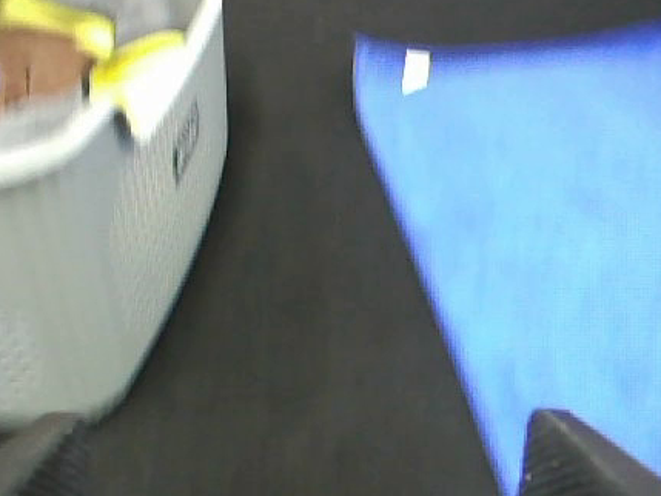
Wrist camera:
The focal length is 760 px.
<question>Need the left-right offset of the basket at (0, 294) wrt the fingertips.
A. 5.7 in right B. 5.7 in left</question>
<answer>B.</answer>
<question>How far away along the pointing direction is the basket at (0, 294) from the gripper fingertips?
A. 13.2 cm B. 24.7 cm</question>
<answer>B.</answer>
